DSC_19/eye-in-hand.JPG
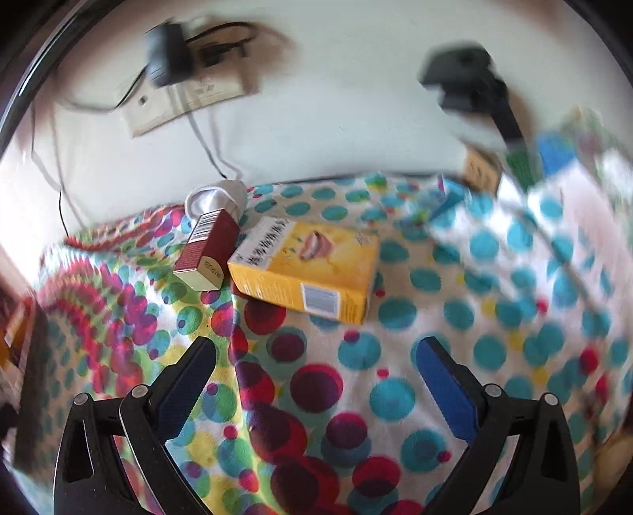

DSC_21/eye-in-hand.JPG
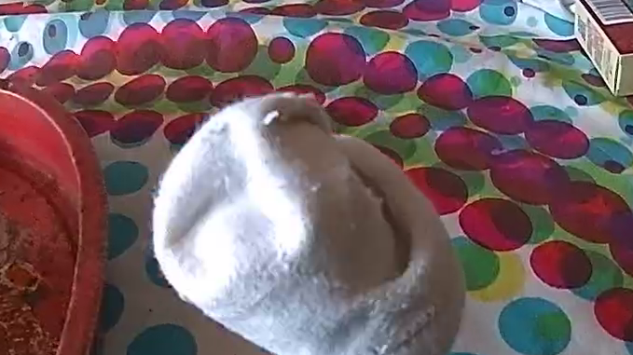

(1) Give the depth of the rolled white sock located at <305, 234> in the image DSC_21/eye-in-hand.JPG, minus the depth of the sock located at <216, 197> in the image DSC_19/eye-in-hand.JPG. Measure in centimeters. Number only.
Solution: -12.0
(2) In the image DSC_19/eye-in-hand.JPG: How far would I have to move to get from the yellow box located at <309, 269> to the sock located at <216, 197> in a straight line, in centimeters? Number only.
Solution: 12.6
